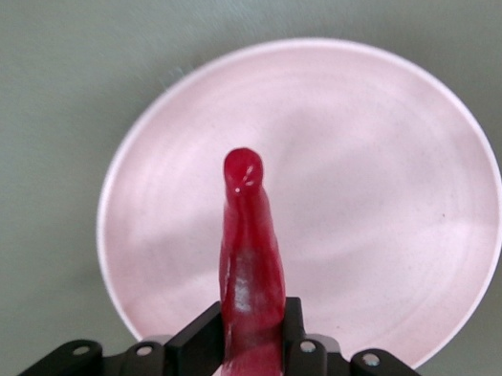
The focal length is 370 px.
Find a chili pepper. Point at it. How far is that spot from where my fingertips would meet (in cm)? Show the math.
Where the fingertips would meet: at (253, 318), depth ~ 16.4 cm
Chili pepper: at (250, 261), depth ~ 13.3 cm
Forward = object depth - fingertip depth = 13.3 - 16.4 = -3.1 cm
Right of the fingertips ~ 0.1 cm
Down from the fingertips ~ -3.2 cm
Distance = sqrt(forward**2 + right**2 + down**2) = sqrt((-3.1)**2 + 0.1**2 + (-3.2)**2) = 4.5 cm
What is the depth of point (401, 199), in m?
0.197
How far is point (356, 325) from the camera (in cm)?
22.0
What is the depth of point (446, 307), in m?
0.203
